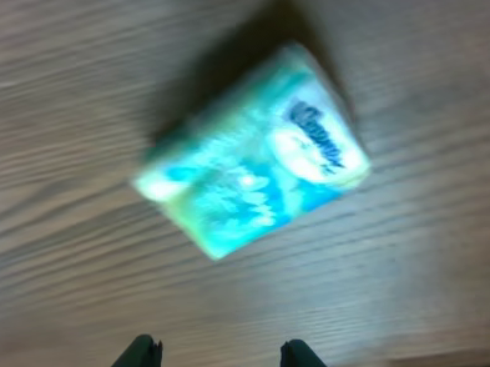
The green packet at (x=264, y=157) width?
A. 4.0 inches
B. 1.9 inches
B. 1.9 inches
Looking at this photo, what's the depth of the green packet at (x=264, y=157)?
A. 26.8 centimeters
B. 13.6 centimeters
B. 13.6 centimeters
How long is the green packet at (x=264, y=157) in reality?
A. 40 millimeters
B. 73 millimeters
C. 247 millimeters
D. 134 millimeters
B. 73 millimeters
